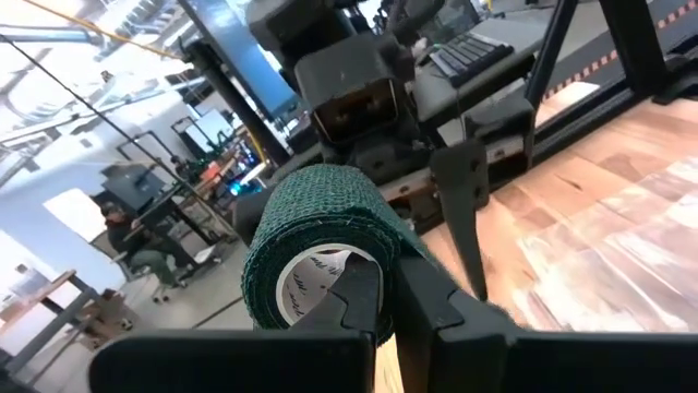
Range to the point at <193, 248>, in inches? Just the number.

175.6

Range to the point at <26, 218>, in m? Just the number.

4.032

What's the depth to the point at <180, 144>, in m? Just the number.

4.726

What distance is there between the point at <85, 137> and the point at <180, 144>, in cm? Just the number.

110.1

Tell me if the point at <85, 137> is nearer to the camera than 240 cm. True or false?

False.

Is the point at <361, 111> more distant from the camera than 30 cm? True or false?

False.

